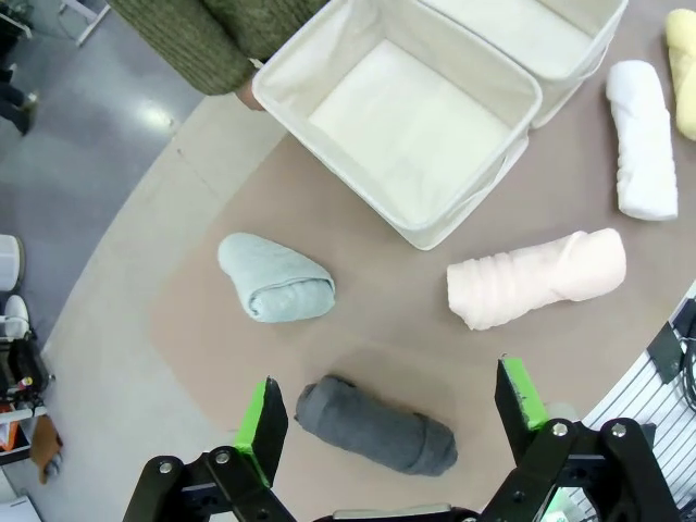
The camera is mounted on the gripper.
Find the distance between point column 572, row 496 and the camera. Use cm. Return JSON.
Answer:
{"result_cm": 54.6}
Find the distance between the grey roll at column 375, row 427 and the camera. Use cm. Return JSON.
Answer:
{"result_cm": 44.3}
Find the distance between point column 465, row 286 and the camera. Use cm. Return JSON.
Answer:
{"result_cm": 42.5}
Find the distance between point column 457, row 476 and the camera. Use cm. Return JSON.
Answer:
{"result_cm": 48.2}
